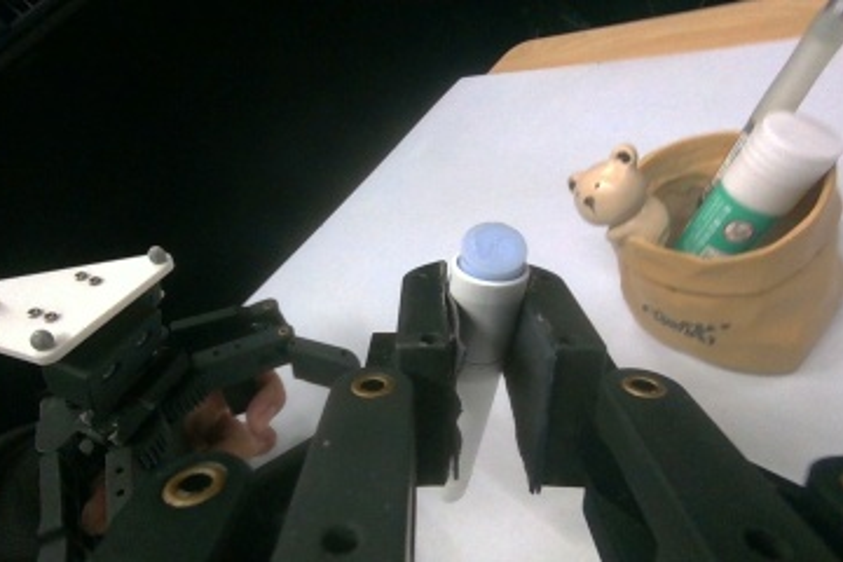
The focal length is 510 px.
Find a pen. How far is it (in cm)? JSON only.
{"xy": [785, 97], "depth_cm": 17.1}
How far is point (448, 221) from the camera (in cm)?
42.1
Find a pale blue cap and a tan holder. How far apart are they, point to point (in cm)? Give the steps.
Pale blue cap: pixel (492, 254), depth ~ 8.9 cm
Tan holder: pixel (741, 310), depth ~ 18.4 cm
Offset in the image plane ~ 10.3 cm
Depth offset = 18.4 - 8.9 = 9.5 cm
Total distance = sqrt(offset in the image plane**2 + depth offset**2) = sqrt(10.3**2 + 9.5**2) = 14.0 cm
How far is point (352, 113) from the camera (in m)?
1.11
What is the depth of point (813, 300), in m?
0.18
